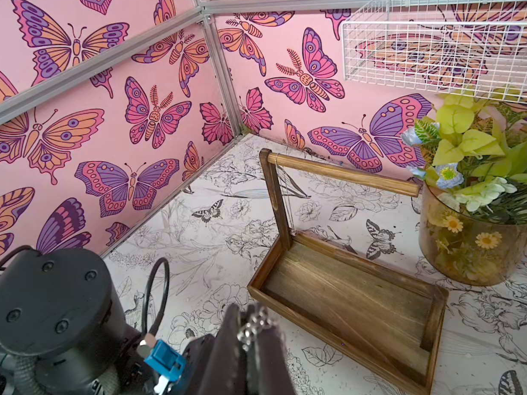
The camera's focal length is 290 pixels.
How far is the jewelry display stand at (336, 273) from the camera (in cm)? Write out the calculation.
Actual size ~ 31.9 cm
Opposite edges: (265, 256), (447, 299)
Size in pixels = sqrt((447 - 265)**2 + (299 - 256)**2) = 187 px
Depth = focal length * actual size / size in pixels = 290 * 31.9 / 187 = 49.5 cm
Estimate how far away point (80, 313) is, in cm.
16.0
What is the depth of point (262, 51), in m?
0.794
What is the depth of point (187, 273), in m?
0.648
